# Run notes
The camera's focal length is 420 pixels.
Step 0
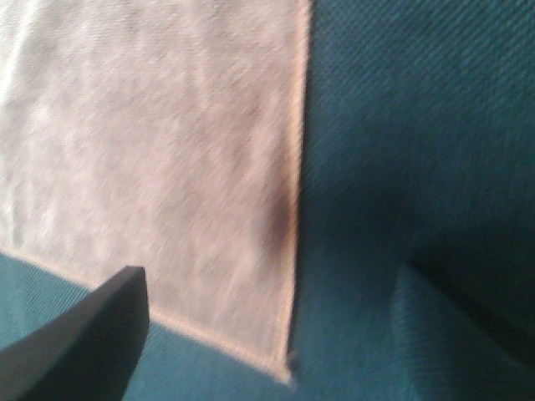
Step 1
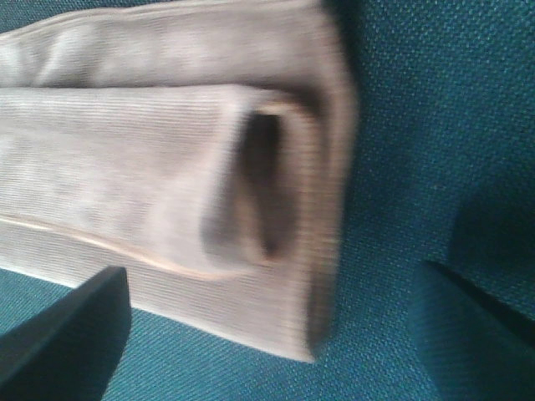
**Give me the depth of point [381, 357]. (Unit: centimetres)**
about 16.1 centimeters

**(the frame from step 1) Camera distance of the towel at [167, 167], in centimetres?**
about 15.9 centimeters

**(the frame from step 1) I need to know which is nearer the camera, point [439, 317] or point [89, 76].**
point [439, 317]

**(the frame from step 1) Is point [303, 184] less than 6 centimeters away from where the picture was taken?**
no

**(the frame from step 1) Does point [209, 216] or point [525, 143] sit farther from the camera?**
point [209, 216]

